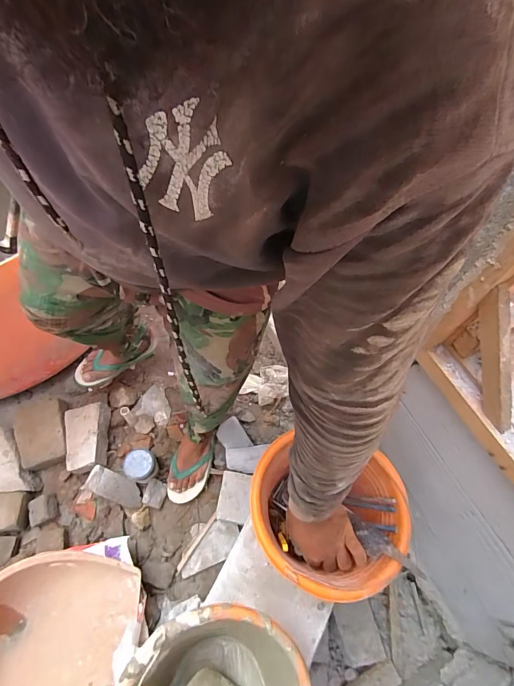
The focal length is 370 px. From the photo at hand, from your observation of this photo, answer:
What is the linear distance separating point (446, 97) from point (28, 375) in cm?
134.5

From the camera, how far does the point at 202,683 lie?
535mm

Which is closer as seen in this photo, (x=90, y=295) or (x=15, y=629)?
(x=90, y=295)

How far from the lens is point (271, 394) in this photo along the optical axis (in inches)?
50.68

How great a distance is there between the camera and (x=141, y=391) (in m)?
1.329

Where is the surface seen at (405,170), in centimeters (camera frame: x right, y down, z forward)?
(6.2, -7.2, 15.2)

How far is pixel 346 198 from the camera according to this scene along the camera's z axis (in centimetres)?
16.6

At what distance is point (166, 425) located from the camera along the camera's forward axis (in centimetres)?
126.7

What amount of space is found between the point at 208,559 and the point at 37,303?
0.859 meters

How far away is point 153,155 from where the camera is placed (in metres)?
0.201

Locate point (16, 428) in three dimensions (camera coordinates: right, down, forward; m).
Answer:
(-0.793, 0.282, 1.209)

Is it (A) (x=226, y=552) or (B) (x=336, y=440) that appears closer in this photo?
(B) (x=336, y=440)

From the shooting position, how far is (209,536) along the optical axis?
111.9cm

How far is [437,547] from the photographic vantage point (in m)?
0.892

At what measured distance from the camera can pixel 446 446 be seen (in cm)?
72.9

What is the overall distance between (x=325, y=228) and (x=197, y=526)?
1167 mm

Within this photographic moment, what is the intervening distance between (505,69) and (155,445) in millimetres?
1252

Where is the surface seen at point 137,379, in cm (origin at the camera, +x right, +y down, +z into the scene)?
(-44.2, 13.5, 135.9)

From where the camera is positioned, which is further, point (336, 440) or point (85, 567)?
point (85, 567)

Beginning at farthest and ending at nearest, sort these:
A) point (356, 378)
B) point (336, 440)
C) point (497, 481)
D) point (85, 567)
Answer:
1. point (85, 567)
2. point (497, 481)
3. point (336, 440)
4. point (356, 378)

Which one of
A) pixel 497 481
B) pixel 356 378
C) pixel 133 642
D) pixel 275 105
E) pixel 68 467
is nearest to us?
pixel 275 105

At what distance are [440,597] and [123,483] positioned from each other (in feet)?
3.099

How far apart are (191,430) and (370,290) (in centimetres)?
100.0
